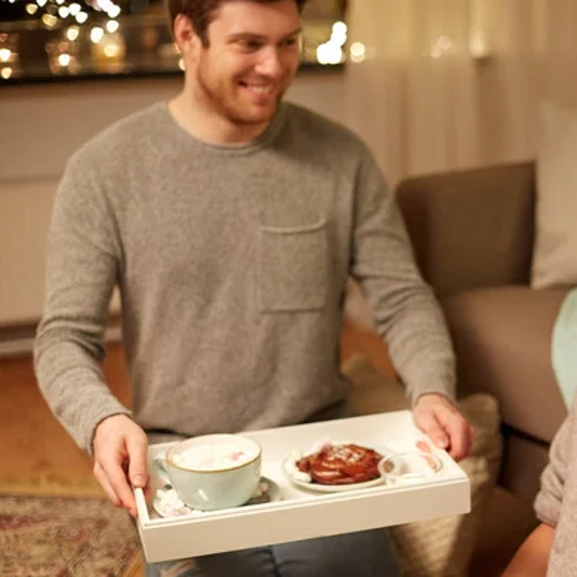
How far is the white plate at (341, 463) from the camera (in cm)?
136.9
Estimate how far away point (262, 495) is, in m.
1.309
